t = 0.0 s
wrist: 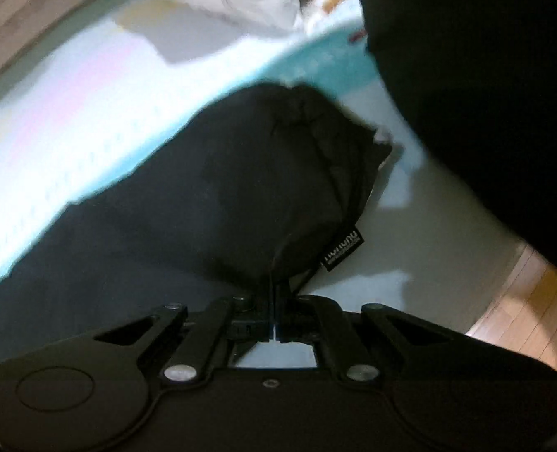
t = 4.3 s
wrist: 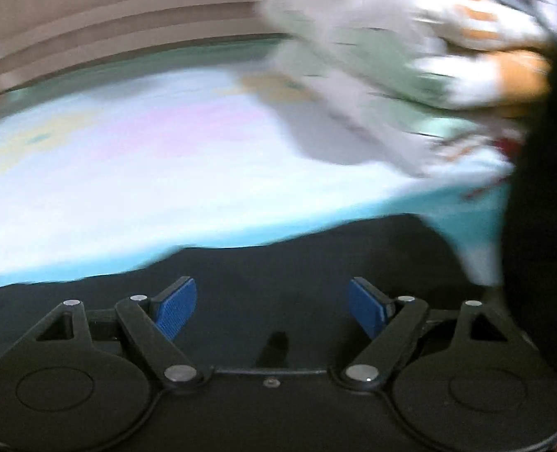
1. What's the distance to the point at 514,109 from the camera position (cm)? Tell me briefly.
Somewhere near 39.6 centimetres.
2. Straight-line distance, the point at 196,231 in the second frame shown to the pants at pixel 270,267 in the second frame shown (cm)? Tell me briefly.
Best guess: 9.8 centimetres.
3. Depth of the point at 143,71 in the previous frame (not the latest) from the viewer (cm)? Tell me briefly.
36.9 centimetres.
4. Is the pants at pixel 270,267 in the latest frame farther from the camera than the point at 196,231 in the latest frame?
No.
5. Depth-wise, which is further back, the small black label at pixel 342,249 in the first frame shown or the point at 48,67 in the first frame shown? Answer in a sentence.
I'd go with the point at 48,67 in the first frame shown.
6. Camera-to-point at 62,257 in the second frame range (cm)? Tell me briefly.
Looks like 28.7 centimetres.
